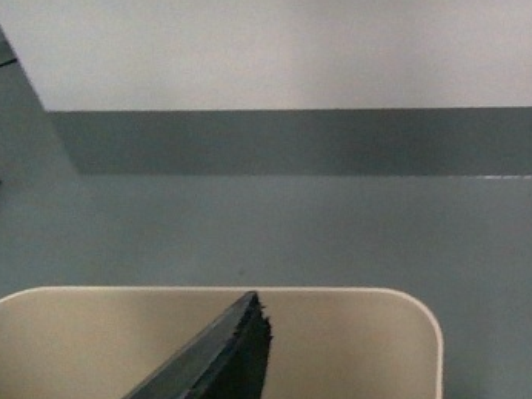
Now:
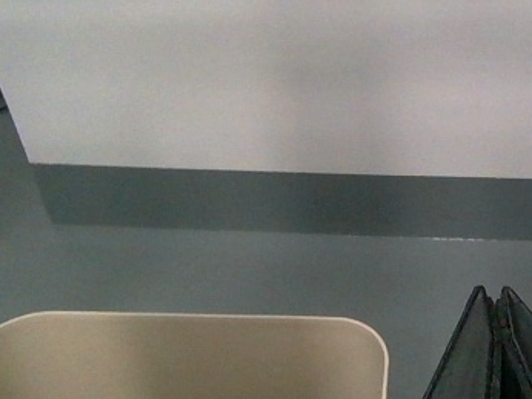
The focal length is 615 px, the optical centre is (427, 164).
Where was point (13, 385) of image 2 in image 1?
[16, 369]
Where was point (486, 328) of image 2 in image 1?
on the gripper
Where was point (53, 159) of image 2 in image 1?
[70, 106]
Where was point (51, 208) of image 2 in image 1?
[75, 158]
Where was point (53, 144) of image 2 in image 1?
[67, 89]
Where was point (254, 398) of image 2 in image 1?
[288, 376]
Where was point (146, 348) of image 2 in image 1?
[160, 325]
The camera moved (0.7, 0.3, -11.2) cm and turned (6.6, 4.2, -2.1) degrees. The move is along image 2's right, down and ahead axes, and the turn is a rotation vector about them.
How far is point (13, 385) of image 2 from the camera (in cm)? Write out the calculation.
In image 1: (16, 369)
Lens distortion: too large to triangulate
Depth: about 54.5 cm
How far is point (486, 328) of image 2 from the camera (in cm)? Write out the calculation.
In image 1: it moves with the camera, so can't triangulate
Depth: about 8.6 cm
